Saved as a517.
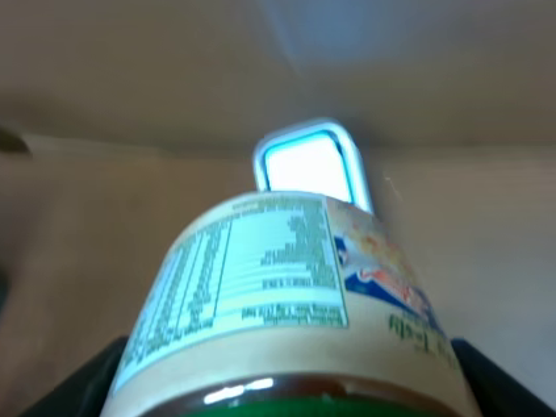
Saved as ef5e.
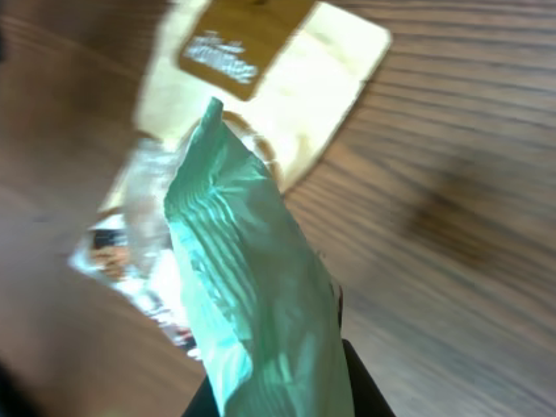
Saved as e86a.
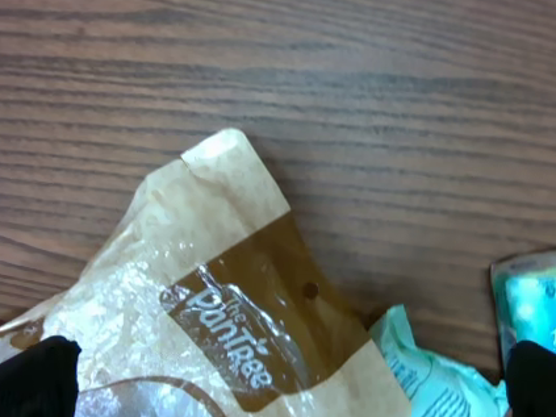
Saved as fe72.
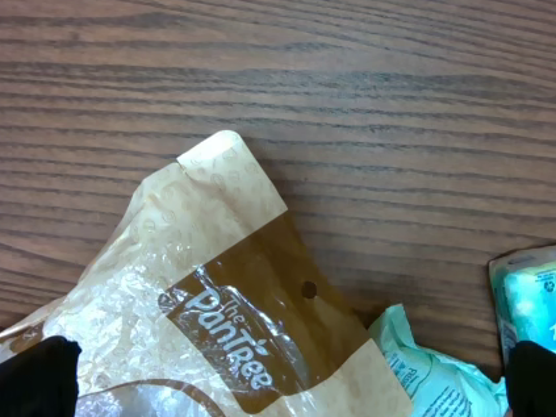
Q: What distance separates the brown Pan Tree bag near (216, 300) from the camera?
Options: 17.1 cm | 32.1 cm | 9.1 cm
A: 17.1 cm
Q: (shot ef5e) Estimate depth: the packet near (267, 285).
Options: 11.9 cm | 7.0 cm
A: 7.0 cm
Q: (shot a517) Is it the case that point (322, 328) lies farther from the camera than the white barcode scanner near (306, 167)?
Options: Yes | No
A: No
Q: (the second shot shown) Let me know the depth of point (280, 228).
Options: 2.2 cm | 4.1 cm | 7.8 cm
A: 7.8 cm
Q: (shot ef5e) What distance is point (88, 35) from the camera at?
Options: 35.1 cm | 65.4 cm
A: 35.1 cm
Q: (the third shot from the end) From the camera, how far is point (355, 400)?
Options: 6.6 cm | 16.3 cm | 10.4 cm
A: 6.6 cm
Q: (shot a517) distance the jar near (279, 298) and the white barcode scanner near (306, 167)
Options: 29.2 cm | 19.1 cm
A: 29.2 cm
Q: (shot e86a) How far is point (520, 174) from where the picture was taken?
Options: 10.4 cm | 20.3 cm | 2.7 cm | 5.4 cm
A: 20.3 cm
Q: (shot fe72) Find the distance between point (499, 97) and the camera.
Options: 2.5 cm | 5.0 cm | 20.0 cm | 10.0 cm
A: 20.0 cm
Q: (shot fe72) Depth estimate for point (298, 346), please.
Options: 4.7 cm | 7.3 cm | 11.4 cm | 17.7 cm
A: 17.7 cm
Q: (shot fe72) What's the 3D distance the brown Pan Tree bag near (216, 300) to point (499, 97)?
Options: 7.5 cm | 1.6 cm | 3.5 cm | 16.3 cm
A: 16.3 cm
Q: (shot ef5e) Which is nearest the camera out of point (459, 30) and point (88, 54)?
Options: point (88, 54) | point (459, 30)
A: point (459, 30)
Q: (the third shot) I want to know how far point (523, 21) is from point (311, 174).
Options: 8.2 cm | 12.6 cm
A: 12.6 cm
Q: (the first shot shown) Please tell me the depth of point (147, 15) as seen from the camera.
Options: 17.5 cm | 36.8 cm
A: 36.8 cm
